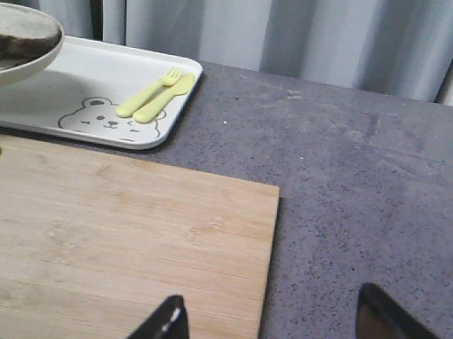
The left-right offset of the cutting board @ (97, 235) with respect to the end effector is 15cm left.
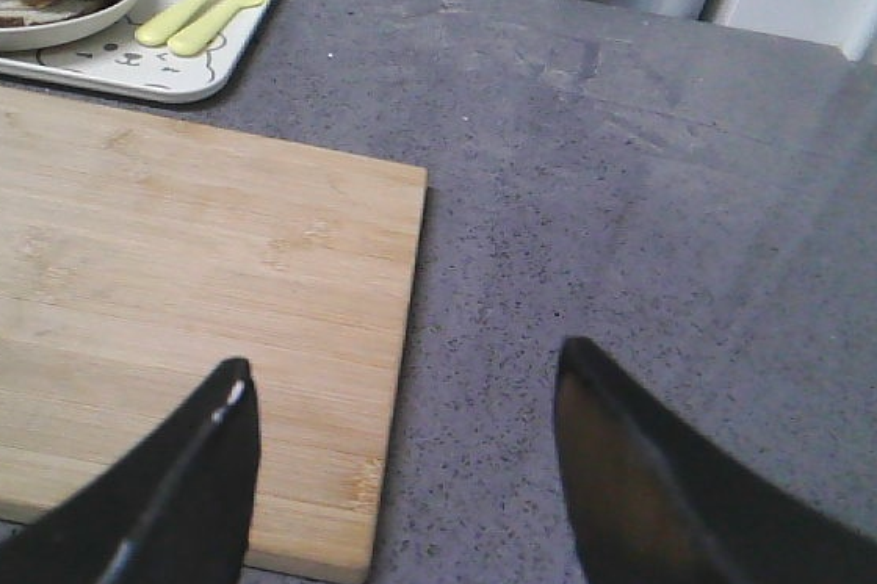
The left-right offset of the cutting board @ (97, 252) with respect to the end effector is 15cm left.
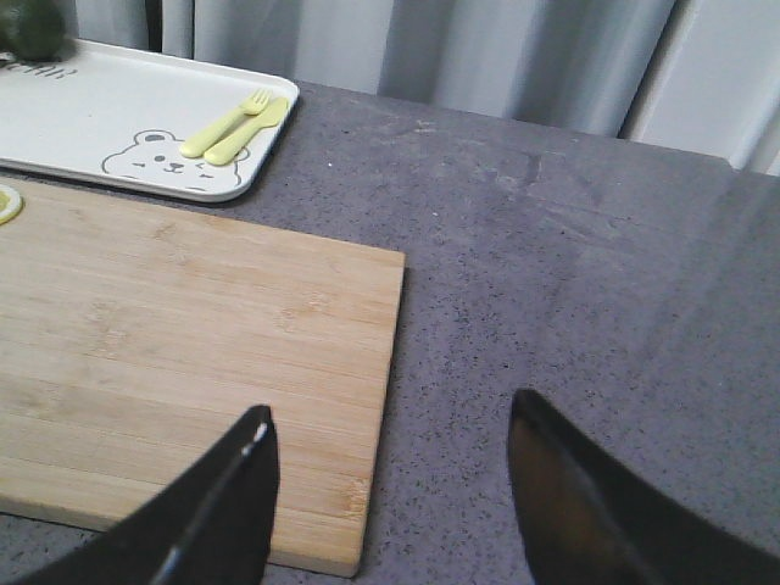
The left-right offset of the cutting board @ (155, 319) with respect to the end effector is 14cm left.
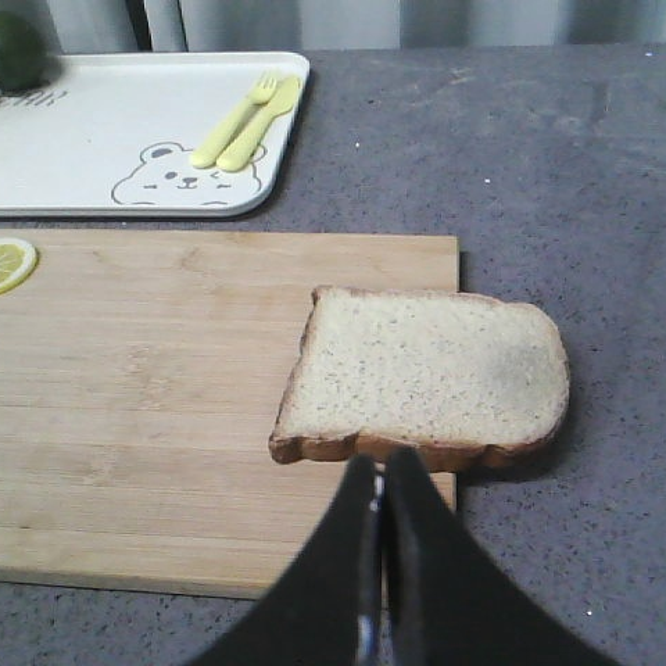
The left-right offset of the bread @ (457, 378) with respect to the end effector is 4cm right.
